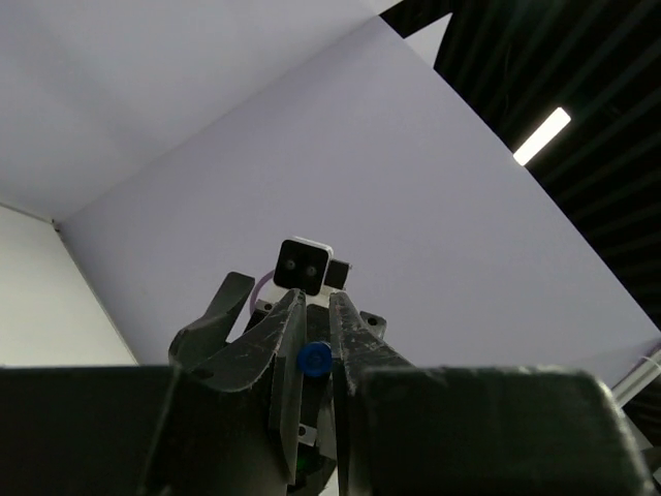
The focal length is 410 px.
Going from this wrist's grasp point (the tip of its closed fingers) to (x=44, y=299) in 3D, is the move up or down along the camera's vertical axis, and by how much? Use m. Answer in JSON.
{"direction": "down", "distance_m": 0.059}

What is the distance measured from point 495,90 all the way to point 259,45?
10.782 feet

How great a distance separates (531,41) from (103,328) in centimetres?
333.9

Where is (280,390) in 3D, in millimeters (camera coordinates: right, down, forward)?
(-11, 29, 86)

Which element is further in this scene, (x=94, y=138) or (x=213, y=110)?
(x=213, y=110)

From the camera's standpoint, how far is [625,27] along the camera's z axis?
2400mm

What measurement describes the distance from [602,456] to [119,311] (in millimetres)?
998

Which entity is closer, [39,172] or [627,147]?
[39,172]

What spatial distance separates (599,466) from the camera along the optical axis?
0.096 ft

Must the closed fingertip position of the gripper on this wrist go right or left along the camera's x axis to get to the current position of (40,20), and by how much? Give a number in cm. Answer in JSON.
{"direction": "left", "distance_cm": 40.3}

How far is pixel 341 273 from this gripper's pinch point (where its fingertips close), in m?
0.186

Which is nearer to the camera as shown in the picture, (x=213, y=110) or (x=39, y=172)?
(x=39, y=172)

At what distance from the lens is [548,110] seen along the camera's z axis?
10.535ft

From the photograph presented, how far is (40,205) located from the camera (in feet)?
2.784

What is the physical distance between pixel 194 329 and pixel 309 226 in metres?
0.712

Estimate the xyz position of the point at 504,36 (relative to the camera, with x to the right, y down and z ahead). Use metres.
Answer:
(1.330, -1.686, 3.110)

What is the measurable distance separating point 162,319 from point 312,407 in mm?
710

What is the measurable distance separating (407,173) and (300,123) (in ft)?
0.920

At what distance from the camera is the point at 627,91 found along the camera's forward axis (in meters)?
2.619

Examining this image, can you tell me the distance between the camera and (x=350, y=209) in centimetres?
91.4

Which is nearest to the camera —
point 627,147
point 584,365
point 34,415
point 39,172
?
point 34,415

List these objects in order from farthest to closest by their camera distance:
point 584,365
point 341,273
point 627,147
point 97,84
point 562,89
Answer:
point 562,89
point 627,147
point 584,365
point 97,84
point 341,273

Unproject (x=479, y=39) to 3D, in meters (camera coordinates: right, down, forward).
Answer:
(1.212, -1.771, 3.316)

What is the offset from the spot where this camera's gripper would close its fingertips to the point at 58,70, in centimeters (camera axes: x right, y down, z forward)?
(-43.0, -30.6, 48.4)

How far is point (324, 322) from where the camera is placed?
30.0cm

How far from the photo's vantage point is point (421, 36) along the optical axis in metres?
1.406

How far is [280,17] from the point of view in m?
0.822
